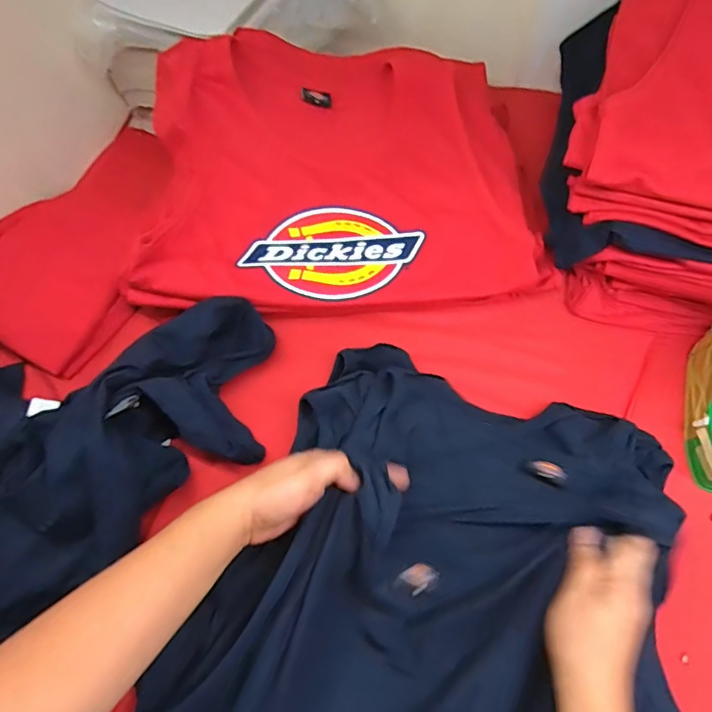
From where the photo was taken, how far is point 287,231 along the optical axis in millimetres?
667

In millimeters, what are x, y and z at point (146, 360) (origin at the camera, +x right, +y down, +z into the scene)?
(-232, 5, 555)

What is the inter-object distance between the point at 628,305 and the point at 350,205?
377 millimetres

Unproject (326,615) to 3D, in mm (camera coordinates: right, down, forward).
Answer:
(-26, 232, 447)

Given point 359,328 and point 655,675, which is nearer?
point 655,675

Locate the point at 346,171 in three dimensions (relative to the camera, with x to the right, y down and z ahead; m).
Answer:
(-0.012, -0.252, 0.683)

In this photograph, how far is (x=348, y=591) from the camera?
1.486ft

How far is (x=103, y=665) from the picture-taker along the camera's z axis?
1.112 feet

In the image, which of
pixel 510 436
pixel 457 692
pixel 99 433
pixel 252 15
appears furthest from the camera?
pixel 252 15

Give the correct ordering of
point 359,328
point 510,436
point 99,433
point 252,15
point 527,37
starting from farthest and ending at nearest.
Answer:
point 527,37 > point 252,15 > point 359,328 > point 510,436 > point 99,433

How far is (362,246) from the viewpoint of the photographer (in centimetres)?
66.2

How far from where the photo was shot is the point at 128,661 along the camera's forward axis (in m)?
0.356

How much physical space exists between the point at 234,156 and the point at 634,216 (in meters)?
0.495

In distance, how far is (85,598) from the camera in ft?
1.184

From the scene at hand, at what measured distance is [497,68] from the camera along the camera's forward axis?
842mm

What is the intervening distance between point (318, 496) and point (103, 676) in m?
0.195

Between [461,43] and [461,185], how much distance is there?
1.204 feet

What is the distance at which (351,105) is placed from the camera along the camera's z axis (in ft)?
2.277

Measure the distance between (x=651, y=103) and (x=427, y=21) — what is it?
49.7cm

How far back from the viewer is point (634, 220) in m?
0.543

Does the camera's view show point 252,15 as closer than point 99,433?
No

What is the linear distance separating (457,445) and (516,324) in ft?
0.612

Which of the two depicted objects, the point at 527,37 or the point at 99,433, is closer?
the point at 99,433
